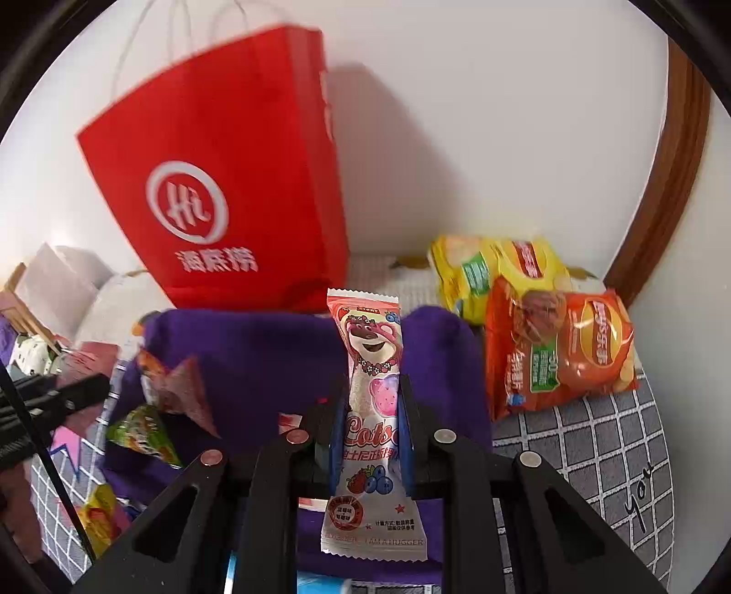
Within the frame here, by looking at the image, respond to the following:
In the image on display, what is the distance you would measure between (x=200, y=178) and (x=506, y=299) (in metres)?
0.267

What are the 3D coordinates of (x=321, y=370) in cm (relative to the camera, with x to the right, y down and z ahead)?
(-4.5, 5.5, 24.9)

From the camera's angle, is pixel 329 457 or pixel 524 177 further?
pixel 524 177

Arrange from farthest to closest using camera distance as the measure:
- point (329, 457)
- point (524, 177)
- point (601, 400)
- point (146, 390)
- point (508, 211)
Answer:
1. point (508, 211)
2. point (524, 177)
3. point (601, 400)
4. point (146, 390)
5. point (329, 457)

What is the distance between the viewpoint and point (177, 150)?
144mm

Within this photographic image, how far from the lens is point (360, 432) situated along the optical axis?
3.91 inches

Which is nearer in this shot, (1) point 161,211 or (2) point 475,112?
(1) point 161,211

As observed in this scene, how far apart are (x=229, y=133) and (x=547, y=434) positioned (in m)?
0.346

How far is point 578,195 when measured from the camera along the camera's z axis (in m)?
0.284

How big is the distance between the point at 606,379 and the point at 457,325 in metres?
0.165

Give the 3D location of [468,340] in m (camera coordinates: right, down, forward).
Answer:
(0.082, 0.025, 0.225)

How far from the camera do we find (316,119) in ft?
0.574

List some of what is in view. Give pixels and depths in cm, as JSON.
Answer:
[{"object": "long pink bear snack bar", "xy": [373, 411], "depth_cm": 10.4}, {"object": "red paper bag", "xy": [229, 192], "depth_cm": 17.8}, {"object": "purple cloth", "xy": [256, 357], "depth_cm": 25.9}]

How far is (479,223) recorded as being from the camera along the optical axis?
33.5cm

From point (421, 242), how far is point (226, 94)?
0.292m

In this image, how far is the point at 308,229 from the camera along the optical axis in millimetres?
210

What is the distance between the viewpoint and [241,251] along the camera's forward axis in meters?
0.224

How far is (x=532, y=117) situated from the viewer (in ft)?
0.718
